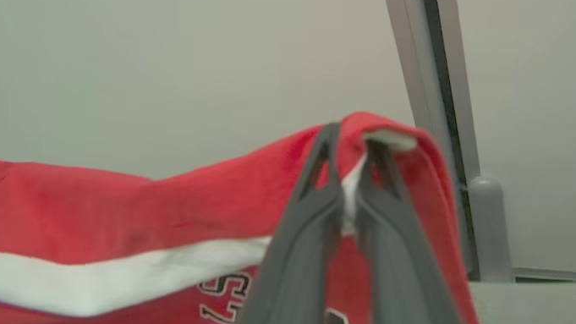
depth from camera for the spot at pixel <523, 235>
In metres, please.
0.518 metres
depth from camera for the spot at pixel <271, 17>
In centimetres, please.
45.4 centimetres
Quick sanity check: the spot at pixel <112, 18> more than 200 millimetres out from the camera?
Yes
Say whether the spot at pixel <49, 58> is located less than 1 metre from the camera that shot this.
Yes
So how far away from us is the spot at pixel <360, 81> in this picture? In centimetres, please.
46.1 centimetres
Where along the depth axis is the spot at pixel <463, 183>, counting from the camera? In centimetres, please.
49.6 centimetres
